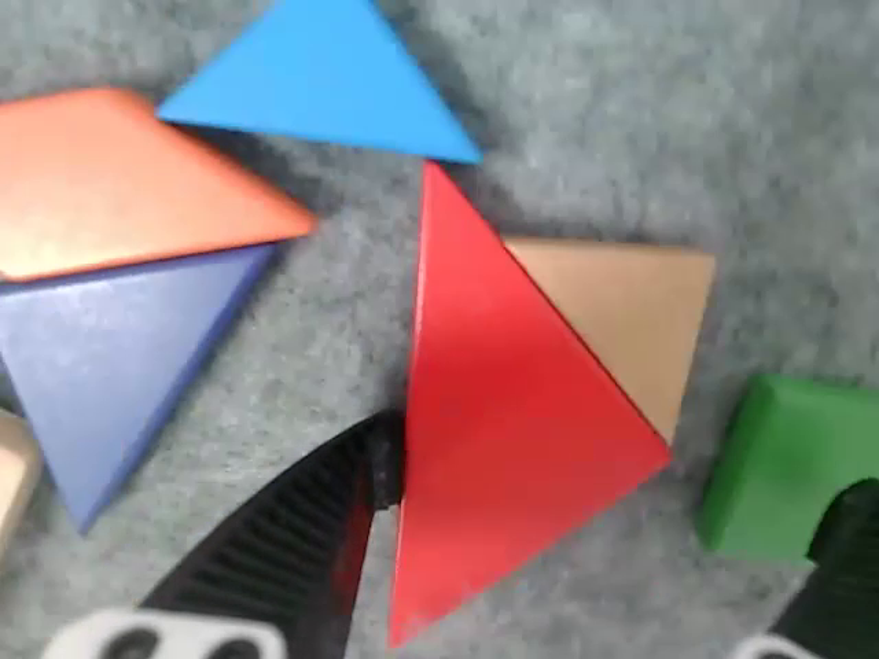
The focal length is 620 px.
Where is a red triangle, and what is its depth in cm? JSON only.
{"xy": [526, 442], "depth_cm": 10.9}
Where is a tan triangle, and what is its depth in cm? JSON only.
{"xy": [633, 301], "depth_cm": 10.1}
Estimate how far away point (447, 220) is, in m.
0.095
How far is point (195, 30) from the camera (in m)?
0.092
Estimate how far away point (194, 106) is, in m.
0.087
